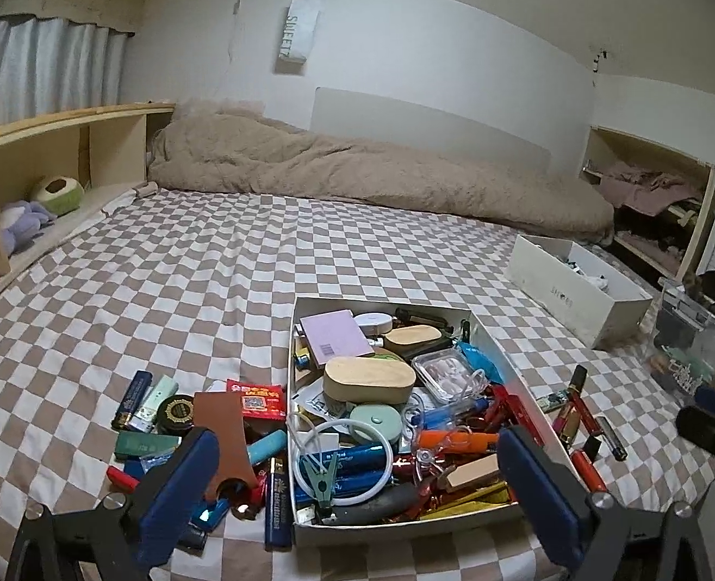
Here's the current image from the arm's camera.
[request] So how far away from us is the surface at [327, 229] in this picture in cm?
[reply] 81.7 cm.
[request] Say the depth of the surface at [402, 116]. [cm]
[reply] 127.9 cm.
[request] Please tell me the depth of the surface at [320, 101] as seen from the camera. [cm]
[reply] 121.4 cm.
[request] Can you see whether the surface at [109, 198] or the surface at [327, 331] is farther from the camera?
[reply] The surface at [109, 198].
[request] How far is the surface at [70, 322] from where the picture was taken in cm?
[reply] 34.8 cm.
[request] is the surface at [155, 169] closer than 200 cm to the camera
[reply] Yes.
